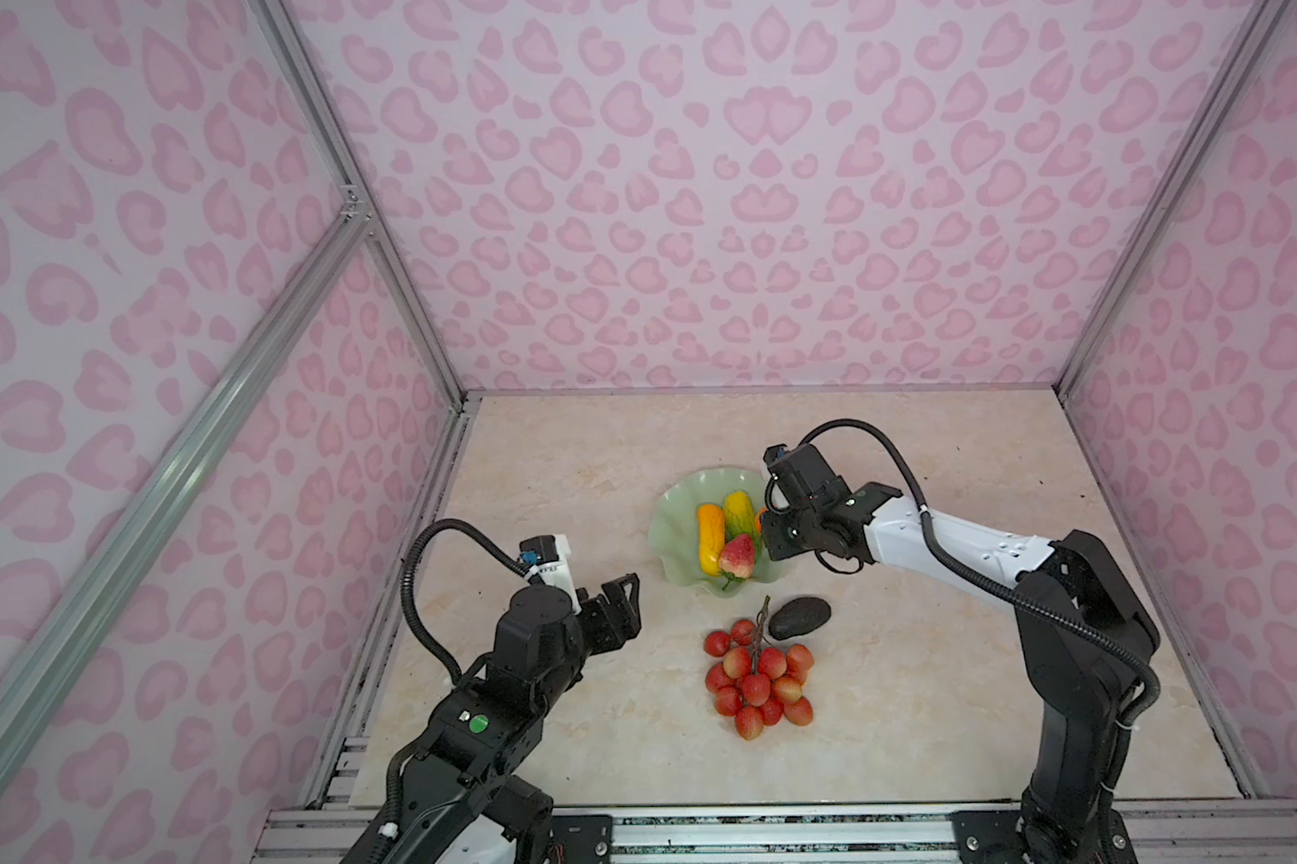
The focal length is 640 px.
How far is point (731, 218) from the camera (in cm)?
100.4
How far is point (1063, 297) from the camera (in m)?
1.119
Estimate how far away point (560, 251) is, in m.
1.042
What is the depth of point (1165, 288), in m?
1.004
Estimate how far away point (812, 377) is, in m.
1.248
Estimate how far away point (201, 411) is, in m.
0.670
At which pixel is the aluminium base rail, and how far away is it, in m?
(688, 855), 0.758 m
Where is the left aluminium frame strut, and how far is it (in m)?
(348, 223), 0.909 m
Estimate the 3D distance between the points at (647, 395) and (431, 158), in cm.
52.3
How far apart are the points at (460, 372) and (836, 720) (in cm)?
92.2
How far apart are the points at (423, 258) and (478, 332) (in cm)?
16.2
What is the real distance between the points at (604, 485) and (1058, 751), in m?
0.755
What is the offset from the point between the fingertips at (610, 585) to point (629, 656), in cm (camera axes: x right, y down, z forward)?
0.6, 12.4, 11.0
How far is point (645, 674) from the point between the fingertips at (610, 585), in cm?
17.4
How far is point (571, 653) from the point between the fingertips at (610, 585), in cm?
18.5
